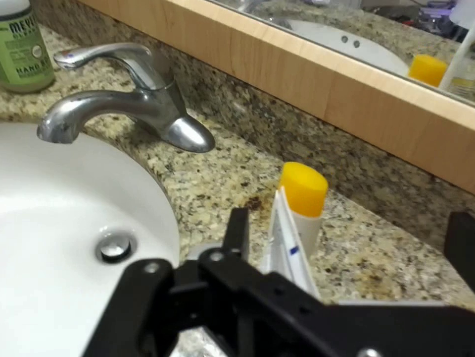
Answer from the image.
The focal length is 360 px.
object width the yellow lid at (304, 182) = 0.035 metres.
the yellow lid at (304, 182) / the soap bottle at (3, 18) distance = 0.422 metres.
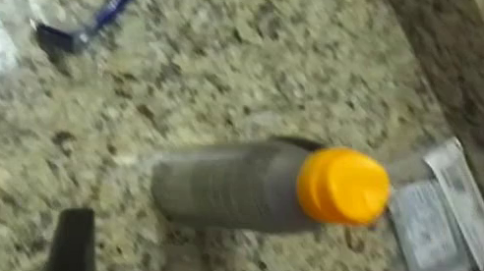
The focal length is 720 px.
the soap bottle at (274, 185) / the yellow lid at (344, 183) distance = 0.044 metres.
